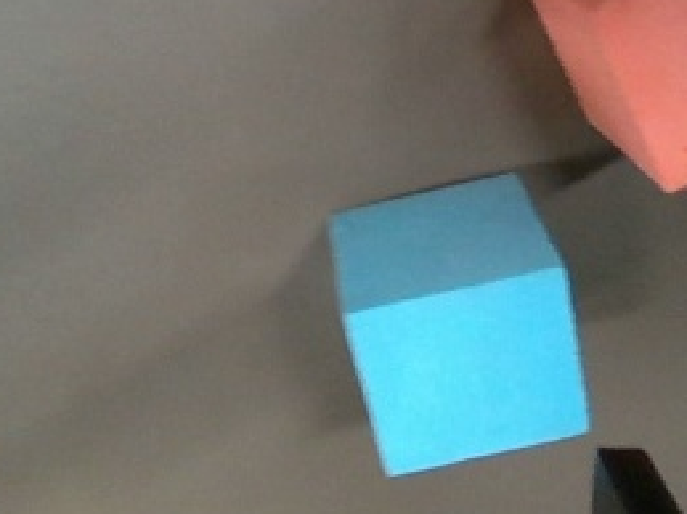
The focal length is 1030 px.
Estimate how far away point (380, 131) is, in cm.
32.1
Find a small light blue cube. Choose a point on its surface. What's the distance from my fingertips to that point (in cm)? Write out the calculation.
Where the fingertips would meet: at (291, 497), depth ≈ 16.4 cm
Small light blue cube: at (449, 276), depth ≈ 28.2 cm
Ahead = object depth - fingertip depth = 28.2 - 16.4 = 11.8 cm
Right of the fingertips ≈ 3.6 cm
Down from the fingertips ≈ -1.6 cm
Total distance = √(ahead² + right² + down²) = √(11.8² + 3.6² + (-1.6)²) = 12.4 cm
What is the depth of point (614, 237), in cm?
34.9
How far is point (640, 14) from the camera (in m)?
0.257
